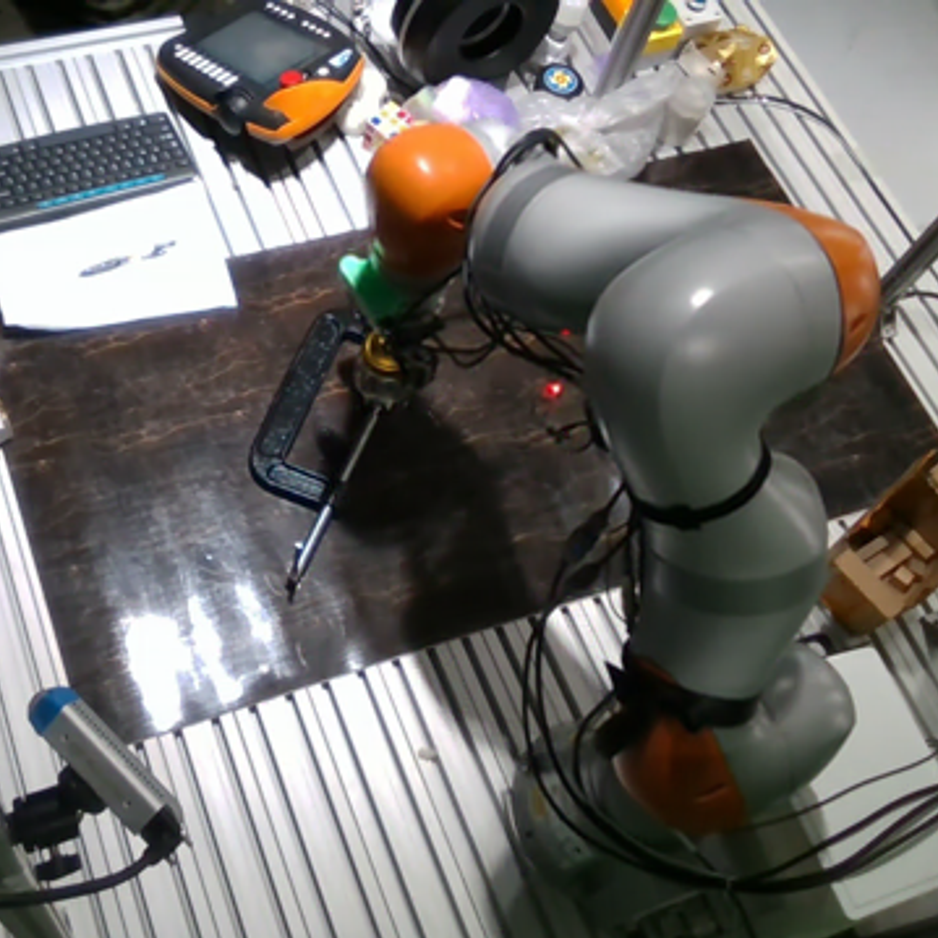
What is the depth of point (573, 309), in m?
0.941
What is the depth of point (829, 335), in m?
0.792
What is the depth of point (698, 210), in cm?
88.5
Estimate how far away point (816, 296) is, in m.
0.782
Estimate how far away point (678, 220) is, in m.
0.888
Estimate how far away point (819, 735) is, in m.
0.974
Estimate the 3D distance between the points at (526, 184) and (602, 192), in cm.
6.9
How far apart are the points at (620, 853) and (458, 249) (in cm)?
60.7
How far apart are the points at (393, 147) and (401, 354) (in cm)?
36.0
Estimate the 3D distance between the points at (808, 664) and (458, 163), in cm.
53.7
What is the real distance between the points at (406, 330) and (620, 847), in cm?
59.4
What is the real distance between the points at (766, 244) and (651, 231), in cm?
11.9
